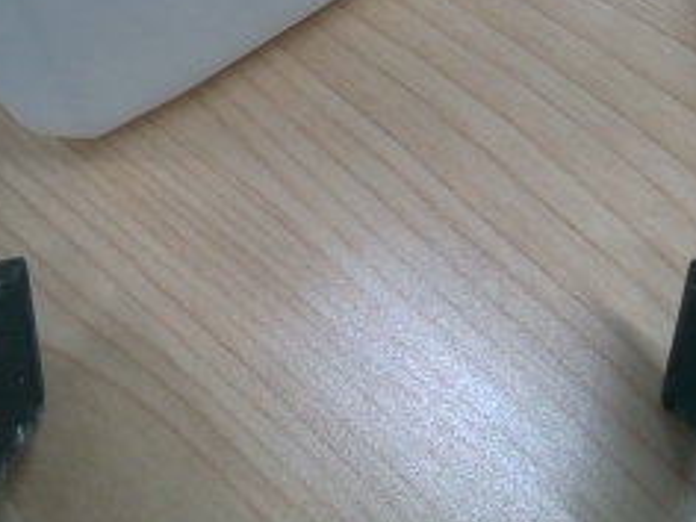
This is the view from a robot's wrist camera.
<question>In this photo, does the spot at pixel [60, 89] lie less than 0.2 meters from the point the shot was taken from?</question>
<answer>Yes.</answer>
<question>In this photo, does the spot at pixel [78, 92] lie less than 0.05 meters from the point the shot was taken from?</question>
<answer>No.</answer>
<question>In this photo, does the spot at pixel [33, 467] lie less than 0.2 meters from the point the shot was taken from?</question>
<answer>Yes.</answer>
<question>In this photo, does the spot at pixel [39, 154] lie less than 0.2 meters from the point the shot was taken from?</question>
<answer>Yes.</answer>
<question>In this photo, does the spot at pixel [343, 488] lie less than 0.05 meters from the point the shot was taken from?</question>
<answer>No.</answer>
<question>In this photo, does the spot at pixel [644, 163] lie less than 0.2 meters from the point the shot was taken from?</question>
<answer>Yes.</answer>
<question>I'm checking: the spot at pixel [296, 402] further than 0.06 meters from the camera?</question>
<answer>Yes.</answer>
